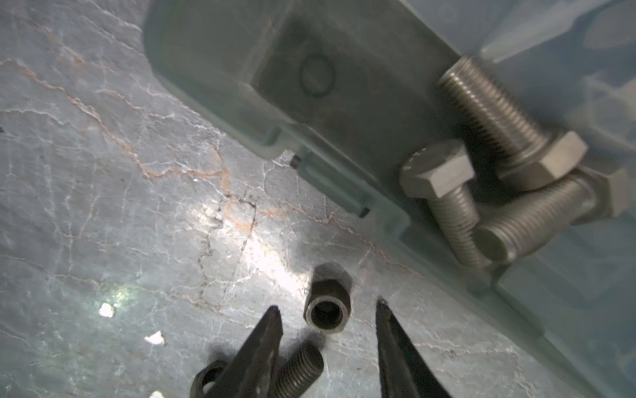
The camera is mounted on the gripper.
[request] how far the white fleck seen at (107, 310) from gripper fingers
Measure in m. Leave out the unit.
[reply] 0.126
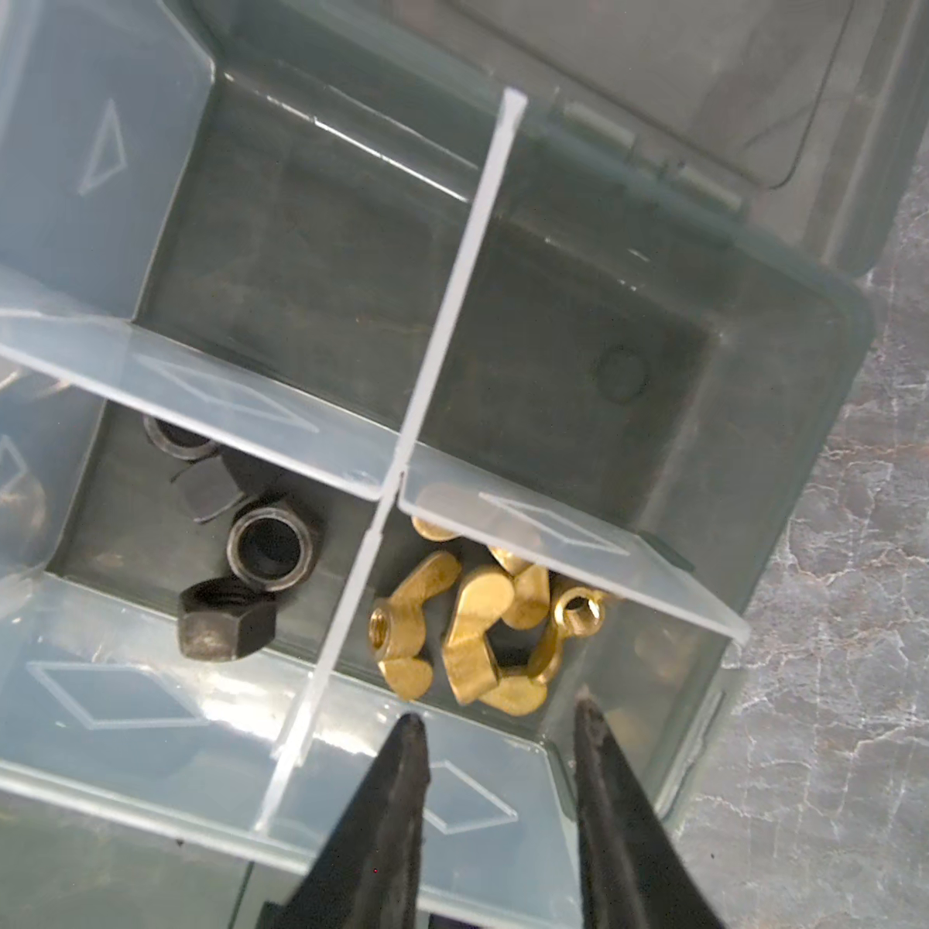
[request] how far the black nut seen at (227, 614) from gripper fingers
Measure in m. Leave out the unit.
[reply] 0.074
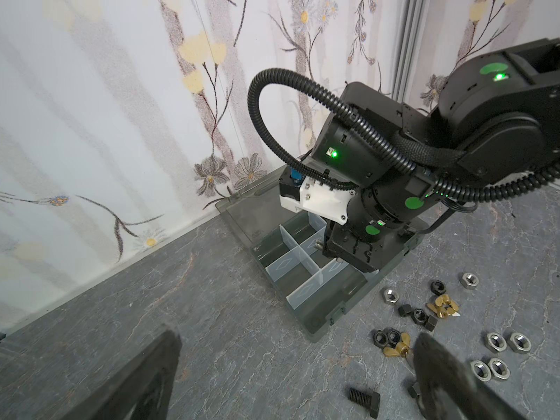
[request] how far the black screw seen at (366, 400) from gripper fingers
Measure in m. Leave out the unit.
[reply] 0.317
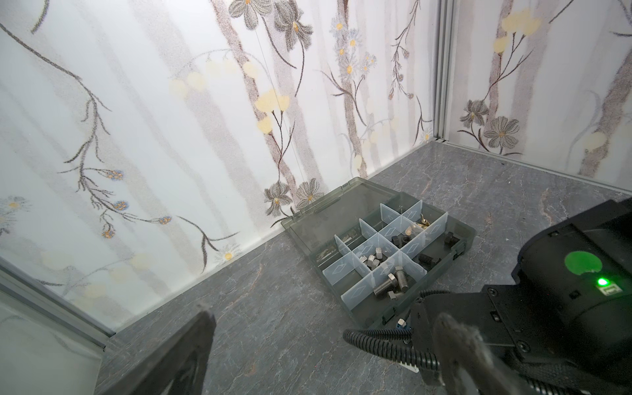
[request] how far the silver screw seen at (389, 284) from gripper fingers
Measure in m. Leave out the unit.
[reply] 0.367
